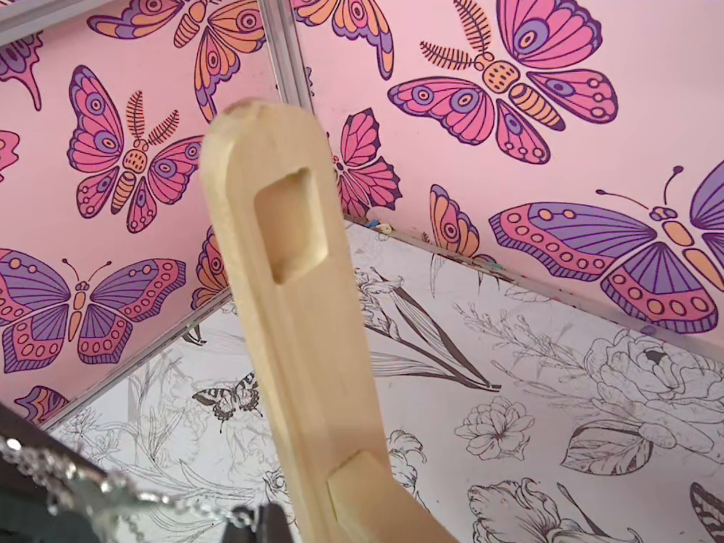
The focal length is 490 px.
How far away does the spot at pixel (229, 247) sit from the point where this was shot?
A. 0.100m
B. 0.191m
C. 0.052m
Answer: A
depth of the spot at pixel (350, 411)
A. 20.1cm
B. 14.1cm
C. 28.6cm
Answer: B
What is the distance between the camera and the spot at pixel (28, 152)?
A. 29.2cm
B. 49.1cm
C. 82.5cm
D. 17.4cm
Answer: B
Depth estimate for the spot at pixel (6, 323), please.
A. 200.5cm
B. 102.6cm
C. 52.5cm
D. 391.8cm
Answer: C
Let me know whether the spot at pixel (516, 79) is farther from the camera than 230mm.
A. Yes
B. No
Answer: A
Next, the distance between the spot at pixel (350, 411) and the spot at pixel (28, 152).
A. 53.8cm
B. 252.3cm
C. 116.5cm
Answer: A
